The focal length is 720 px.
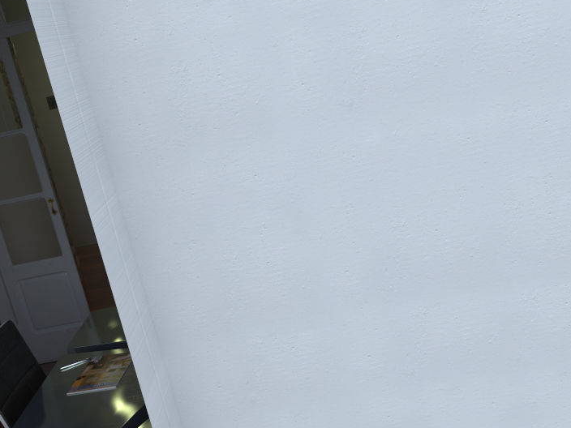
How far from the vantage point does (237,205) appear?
164 cm

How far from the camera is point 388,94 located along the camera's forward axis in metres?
1.56

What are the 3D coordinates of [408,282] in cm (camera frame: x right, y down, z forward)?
(29, 16, 168)

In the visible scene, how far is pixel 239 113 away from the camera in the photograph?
158 cm

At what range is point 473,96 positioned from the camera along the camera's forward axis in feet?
5.10

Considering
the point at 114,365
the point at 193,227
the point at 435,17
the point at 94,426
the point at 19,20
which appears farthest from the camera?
the point at 19,20

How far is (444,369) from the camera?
174 centimetres

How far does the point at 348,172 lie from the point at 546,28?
513mm

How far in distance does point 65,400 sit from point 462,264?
6.37 feet

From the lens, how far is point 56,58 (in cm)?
141

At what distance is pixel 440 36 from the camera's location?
152 cm

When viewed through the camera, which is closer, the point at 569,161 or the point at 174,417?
the point at 569,161

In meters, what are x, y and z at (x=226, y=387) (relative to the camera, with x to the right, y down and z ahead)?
(-0.14, 0.42, 1.77)

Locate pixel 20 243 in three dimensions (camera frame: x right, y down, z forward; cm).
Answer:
(-177, 20, 476)

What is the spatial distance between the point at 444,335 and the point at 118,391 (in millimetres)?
1661

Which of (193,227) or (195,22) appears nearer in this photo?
(195,22)

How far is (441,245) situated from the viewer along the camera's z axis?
5.42 feet

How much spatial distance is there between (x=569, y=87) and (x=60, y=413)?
226cm

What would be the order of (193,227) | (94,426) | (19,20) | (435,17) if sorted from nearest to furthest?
(435,17) < (193,227) < (94,426) < (19,20)

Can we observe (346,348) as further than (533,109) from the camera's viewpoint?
Yes

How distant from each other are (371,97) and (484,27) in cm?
28

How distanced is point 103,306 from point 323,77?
4669 millimetres

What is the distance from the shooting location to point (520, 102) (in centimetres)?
156
